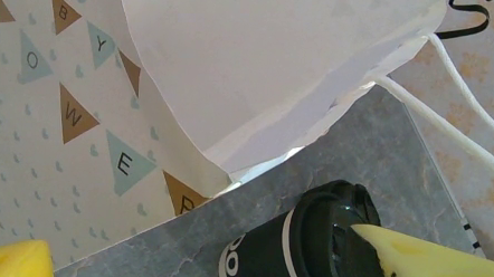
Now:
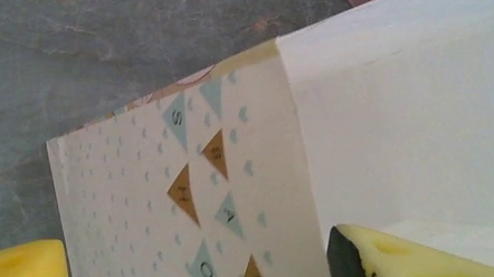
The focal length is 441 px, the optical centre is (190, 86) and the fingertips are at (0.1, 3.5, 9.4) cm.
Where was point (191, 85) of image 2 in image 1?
out of view
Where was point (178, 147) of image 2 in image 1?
out of view
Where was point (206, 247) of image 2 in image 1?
[25, 35]
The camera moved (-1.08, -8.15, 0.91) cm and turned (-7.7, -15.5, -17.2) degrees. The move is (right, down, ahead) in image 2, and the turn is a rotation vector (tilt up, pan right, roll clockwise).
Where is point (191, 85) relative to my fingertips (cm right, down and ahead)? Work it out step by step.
Match in image 1: out of view, so can't triangulate
Depth by eye ≈ 12.4 cm
Right of the camera = (x - centre x) * depth / focal length = (191 - 190) * 12.4 / 441 = 0.0 cm
Down from the camera = (y - centre y) * depth / focal length = (85 - 86) * 12.4 / 441 = 0.0 cm
From the fingertips = (right, down, depth) - fingertips = (0.0, 0.0, 12.4) - (0.1, 3.5, 9.4) = (-0.1, -3.5, 3.0) cm
Between the fingers? no
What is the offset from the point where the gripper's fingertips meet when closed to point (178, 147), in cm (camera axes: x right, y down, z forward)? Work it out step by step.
Match in image 1: out of view, so can't triangulate
Depth by eye ≈ 13.4 cm
Right of the camera = (x - centre x) * depth / focal length = (178 - 190) * 13.4 / 441 = -0.4 cm
Down from the camera = (y - centre y) * depth / focal length = (147 - 86) * 13.4 / 441 = 1.9 cm
From the fingertips = (right, down, depth) - fingertips = (-0.4, 1.9, 13.4) - (0.1, 3.5, 9.4) = (-0.5, -1.6, 4.0) cm
Between the fingers? no
